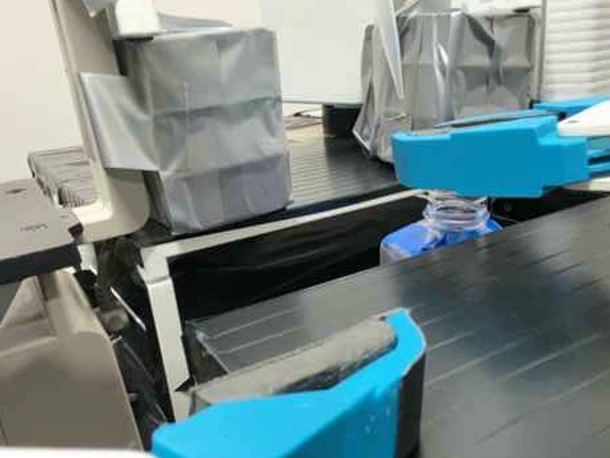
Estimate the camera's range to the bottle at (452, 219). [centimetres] It's roughly 33.2 cm from the lens.
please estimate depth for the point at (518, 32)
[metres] Close to 0.416 m.
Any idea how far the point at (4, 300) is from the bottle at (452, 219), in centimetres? Roughly 27.6 cm.
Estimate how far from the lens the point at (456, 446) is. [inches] Estimated at 5.9 in.
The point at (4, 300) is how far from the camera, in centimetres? Depth: 36.9 cm.
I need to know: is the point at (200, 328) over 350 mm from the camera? no
